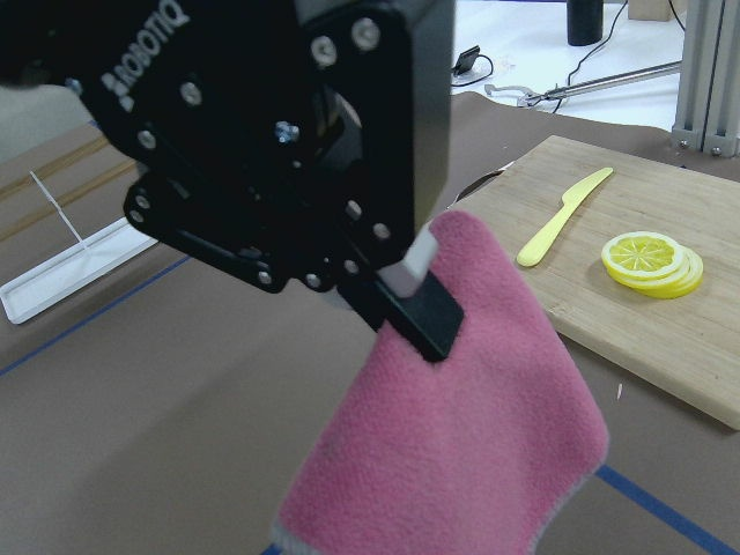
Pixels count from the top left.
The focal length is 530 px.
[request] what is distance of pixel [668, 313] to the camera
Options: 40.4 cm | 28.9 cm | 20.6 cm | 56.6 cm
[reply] 40.4 cm
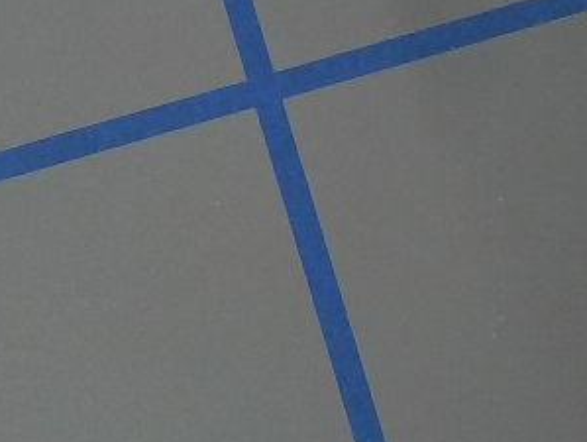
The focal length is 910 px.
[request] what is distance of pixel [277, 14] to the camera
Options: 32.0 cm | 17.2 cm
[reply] 32.0 cm
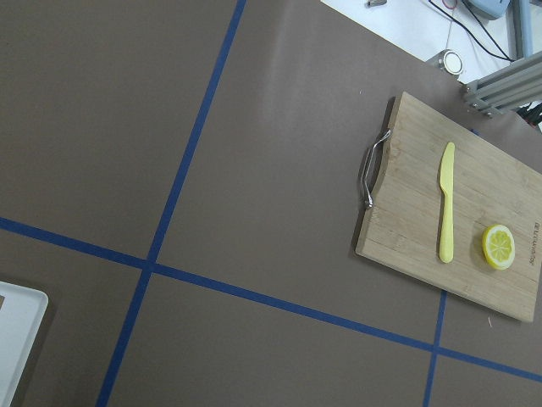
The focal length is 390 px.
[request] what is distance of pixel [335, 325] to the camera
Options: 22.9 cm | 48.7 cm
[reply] 48.7 cm
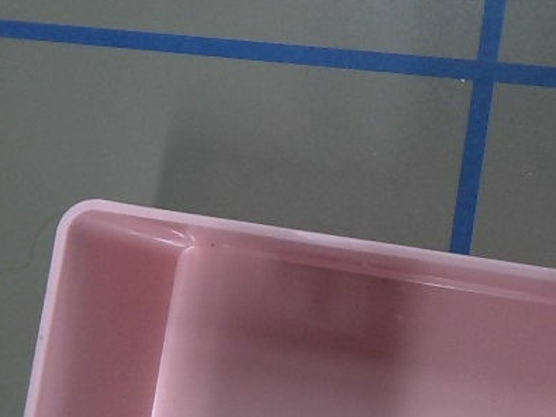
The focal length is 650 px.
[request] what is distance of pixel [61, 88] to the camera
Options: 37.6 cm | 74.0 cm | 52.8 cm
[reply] 37.6 cm
